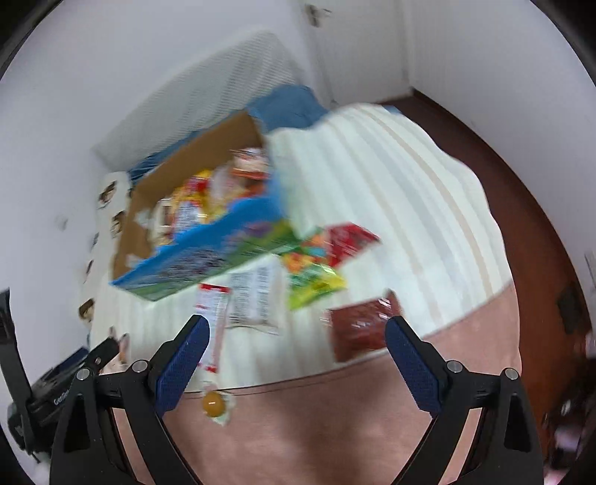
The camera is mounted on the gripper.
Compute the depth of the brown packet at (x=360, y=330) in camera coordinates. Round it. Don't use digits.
Twenty-five centimetres
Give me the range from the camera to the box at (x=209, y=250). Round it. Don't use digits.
Thirty centimetres
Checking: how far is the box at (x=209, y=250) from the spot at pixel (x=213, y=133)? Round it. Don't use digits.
Twenty-six centimetres
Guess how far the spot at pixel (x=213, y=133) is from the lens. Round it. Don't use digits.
Thirty-nine centimetres
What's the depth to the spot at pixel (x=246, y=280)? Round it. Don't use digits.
Thirty-four centimetres
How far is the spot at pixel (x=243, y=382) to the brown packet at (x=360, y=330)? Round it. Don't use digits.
Eighteen centimetres
